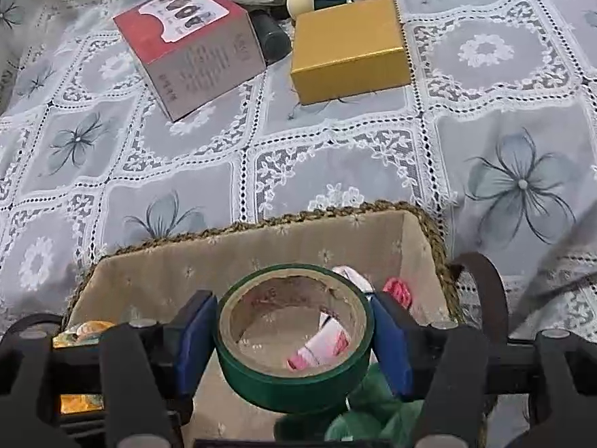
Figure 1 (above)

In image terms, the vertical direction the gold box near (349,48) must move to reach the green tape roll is down.
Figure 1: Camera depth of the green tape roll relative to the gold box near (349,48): closer.
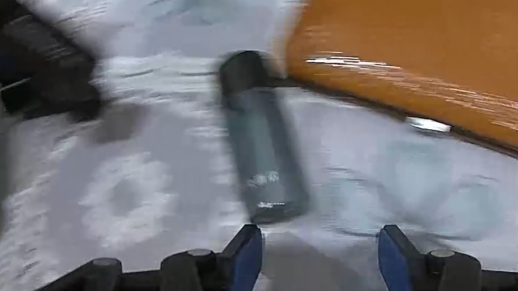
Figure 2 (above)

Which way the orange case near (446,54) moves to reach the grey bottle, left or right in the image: left.
